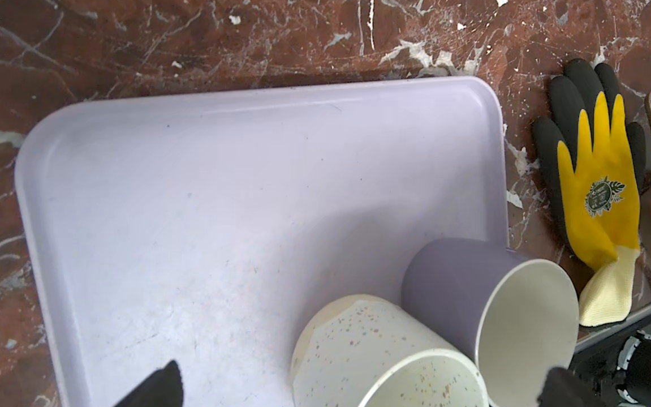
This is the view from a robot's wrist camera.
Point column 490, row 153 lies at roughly 30.2 centimetres from the camera.
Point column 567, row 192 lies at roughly 32.3 centimetres from the camera.
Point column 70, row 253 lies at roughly 21.2 centimetres from the camera.
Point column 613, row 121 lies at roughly 32.4 centimetres from the camera.
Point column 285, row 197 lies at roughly 24.9 centimetres from the camera.
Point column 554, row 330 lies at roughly 24.6 centimetres from the camera.
